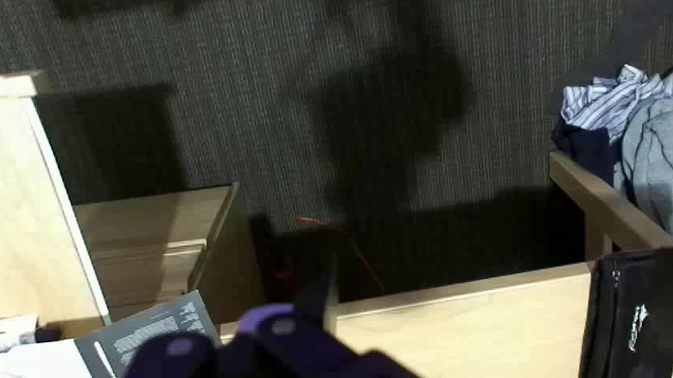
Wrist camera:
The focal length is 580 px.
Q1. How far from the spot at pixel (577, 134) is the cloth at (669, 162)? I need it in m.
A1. about 0.19 meters

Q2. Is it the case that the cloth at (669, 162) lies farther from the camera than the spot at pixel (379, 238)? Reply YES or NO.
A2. NO

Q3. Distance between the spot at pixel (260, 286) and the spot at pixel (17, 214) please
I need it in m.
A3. about 0.79 meters

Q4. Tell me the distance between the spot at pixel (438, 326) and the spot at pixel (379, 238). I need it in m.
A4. about 0.81 meters

